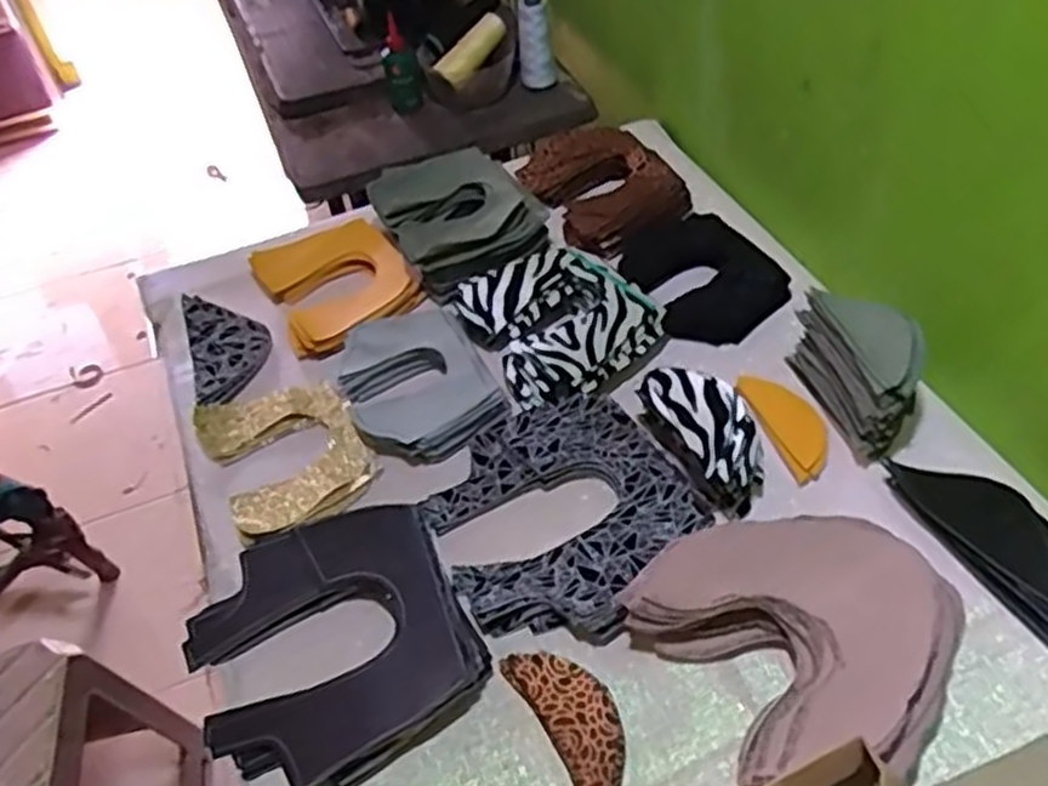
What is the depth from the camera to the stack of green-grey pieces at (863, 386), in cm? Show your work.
Edges: (891, 306), (857, 458)
Physical span across the view ≈ 12.5 cm
Span in the image = √((891 - 857)² + (458 - 306)²) = 156 px
Focal length ≈ 890 px
Distance from the camera = focal length · physical span / span in the image = 890 · 12.5 / 156 = 71.3 cm
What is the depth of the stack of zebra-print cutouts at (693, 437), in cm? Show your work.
Edges: (653, 369), (760, 495)
Physical span across the view ≈ 13.0 cm
Span in the image = √((760 - 653)² + (495 - 369)²) = 165 px
Distance from the camera = focal length · physical span / span in the image = 890 · 13.0 / 165 = 70.1 cm
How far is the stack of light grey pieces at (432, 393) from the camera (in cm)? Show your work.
Edges: (362, 324), (448, 457)
Physical span across the view ≈ 14.0 cm
Span in the image = √((448 - 362)² + (457 - 324)²) = 158 px
Distance from the camera = focal length · physical span / span in the image = 890 · 14.0 / 158 = 78.9 cm
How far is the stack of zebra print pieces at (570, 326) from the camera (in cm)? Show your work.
Edges: (512, 399), (657, 303)
Physical span across the view ≈ 15.7 cm
Span in the image = √((657 - 512)² + (399 - 303)²) = 174 px
Distance from the camera = focal length · physical span / span in the image = 890 · 15.7 / 174 = 80.3 cm
